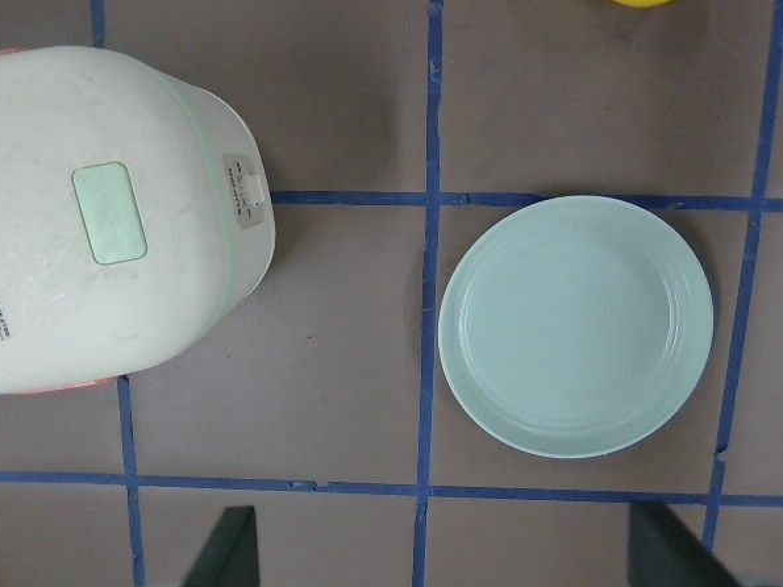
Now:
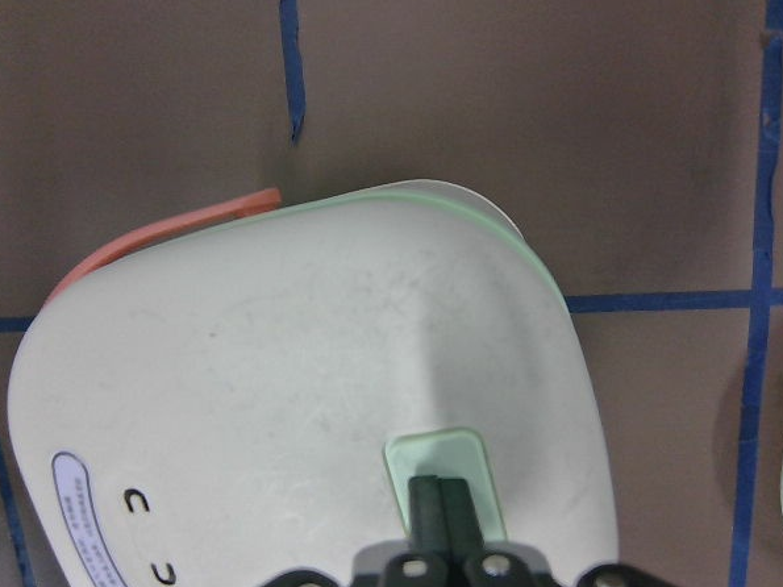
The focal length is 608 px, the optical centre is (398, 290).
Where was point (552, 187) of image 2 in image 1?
[286, 106]
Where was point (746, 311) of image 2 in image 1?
[423, 208]
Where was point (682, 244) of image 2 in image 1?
[378, 155]
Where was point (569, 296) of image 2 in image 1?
[299, 191]
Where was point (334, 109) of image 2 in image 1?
[126, 33]
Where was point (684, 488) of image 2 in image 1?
[385, 345]
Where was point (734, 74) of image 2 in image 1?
[410, 33]
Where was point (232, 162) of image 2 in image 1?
hidden
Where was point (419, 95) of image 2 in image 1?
[190, 28]
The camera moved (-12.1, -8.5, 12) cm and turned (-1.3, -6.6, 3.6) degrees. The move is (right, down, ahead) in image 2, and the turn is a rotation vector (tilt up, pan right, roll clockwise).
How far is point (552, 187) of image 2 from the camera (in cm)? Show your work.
Same point in image 1: (286, 106)
Lens distortion: small
With the camera's turn undone = (286, 106) rotated by (1.3, 6.6, -3.6) degrees = (345, 99)
Parallax in x = 345 − 552 = -207 px
Pixels from centre = 345 − 398 = -53 px
Depth = (focal length × move right − pixels from centre × move ahead) / parallax = (608 × (-12.1) − (-53) × 12) / (-207) = (-7356.8 − (-636)) / (-207) = -6720.8 / (-207) = 32.5 cm
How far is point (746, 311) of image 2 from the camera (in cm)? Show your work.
Same point in image 1: (423, 208)
Lens distortion: small
With the camera's turn undone = (423, 208) rotated by (1.3, 6.6, -3.6) degrees = (488, 189)
Parallax in x = 488 − 746 = -258 px
Pixels from centre = 488 − 398 = 90 px
Depth = (focal length × move right − pixels from centre × move ahead) / parallax = (608 × (-12.1) − 90 × 12) / (-258) = (-7356.8 − 1080) / (-258) = -8436.8 / (-258) = 32.7 cm
